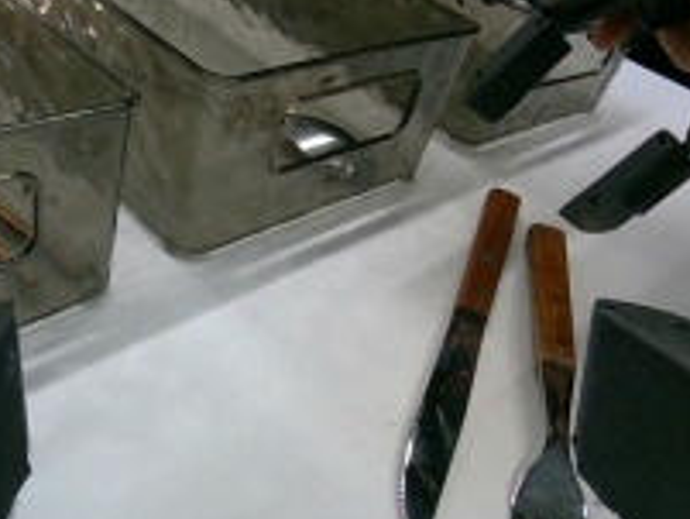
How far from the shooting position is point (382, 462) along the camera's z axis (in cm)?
23.2

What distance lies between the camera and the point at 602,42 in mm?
321

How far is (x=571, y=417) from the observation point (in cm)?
27.2

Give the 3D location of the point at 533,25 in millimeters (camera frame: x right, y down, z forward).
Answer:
(68, -85, 288)

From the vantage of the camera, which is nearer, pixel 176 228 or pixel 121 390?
pixel 121 390

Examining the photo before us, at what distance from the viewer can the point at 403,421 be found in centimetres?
24.9

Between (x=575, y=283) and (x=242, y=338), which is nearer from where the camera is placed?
(x=242, y=338)

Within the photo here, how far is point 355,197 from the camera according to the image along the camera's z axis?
1.140ft

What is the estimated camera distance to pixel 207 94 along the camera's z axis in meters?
0.236

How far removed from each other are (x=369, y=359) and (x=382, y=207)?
0.330 ft

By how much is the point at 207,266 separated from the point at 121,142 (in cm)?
7.7

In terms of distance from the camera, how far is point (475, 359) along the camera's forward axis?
0.277 meters

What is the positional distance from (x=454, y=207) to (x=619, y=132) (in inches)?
7.09

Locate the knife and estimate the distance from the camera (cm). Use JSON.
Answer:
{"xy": [451, 393], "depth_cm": 26.0}

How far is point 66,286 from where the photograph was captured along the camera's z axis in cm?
23.3

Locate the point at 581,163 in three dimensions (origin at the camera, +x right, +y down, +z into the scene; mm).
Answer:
(131, -53, 443)

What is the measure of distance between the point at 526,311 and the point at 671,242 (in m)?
0.124
